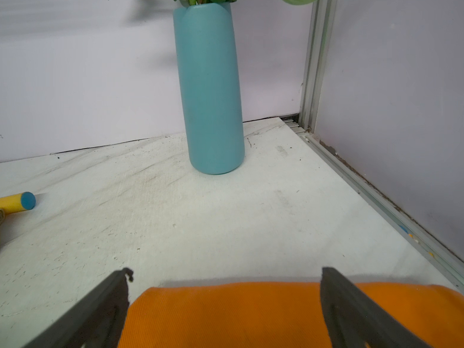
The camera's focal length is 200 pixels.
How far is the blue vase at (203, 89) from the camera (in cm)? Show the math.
True size ≈ 8.7 cm
Edges: (180, 92), (239, 86)
Size in pixels = √((239 - 180)² + (92 - 86)²) = 59 px
Depth = focal length × true size / size in pixels = 200 × 8.7 / 59 = 29.5 cm
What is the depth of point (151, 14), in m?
0.363
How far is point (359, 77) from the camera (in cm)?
33.8
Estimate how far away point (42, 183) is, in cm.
36.5
